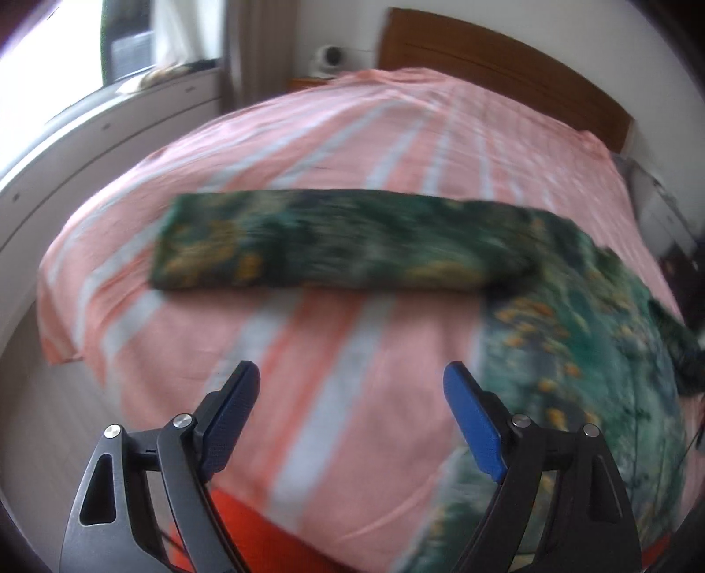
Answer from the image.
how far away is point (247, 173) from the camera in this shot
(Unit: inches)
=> Around 13.9 inches.
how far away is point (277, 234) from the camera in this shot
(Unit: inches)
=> Around 9.6 inches.
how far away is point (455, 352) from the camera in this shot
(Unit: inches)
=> Around 9.1 inches.
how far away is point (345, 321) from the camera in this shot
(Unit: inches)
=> Around 9.3 inches.
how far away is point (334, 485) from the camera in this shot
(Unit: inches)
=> Around 6.1 inches.
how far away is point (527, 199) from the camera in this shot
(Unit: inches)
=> Around 18.7 inches.
